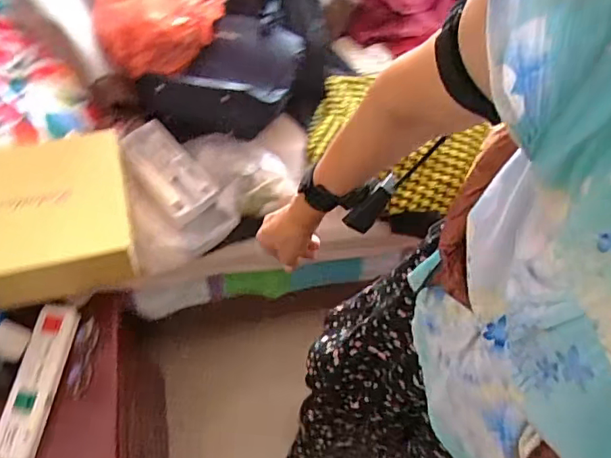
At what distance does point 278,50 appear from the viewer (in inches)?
40.36

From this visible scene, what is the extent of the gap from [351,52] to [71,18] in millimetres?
667

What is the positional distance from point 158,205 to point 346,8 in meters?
0.672

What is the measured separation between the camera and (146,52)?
996 mm

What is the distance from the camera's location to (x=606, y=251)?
0.243m

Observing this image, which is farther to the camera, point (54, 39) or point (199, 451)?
point (199, 451)

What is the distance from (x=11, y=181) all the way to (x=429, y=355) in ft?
2.235

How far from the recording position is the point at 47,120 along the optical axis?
901 mm

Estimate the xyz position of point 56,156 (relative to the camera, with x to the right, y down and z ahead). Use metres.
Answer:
(-0.437, -0.127, 0.849)

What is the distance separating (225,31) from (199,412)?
1411 mm

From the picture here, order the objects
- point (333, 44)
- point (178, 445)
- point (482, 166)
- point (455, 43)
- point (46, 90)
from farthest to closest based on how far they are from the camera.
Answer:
point (178, 445)
point (333, 44)
point (46, 90)
point (482, 166)
point (455, 43)

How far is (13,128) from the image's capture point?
2.797 ft

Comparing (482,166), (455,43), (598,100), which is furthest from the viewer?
(482,166)

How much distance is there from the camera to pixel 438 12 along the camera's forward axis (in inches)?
47.35

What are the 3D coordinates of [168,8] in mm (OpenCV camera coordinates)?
(-274, -437, 973)

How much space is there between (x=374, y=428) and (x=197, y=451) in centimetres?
128.9

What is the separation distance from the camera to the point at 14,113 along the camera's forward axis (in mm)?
878

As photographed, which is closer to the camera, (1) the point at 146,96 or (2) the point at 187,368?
(1) the point at 146,96

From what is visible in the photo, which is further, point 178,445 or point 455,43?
point 178,445

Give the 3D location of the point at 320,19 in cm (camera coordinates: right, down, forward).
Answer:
(3.1, -47.7, 115.8)

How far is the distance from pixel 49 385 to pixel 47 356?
0.046 meters

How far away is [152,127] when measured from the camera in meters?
1.000

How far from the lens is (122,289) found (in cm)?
91.7
